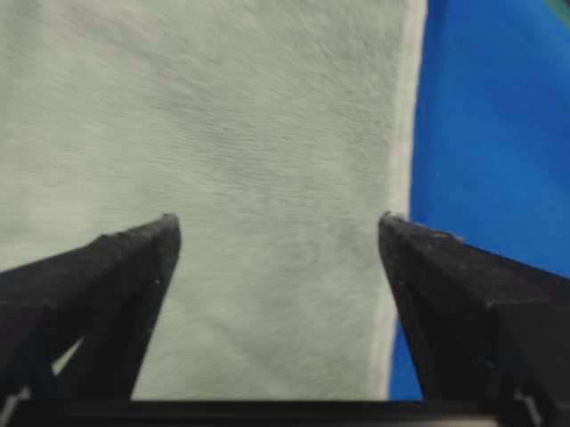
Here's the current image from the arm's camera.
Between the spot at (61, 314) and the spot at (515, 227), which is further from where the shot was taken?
the spot at (515, 227)
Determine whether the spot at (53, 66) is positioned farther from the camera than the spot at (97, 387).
yes
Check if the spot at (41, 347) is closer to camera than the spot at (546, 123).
yes
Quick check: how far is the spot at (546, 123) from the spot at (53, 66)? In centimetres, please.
approx. 22.0 cm
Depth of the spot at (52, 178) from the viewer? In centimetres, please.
approx. 25.5 cm
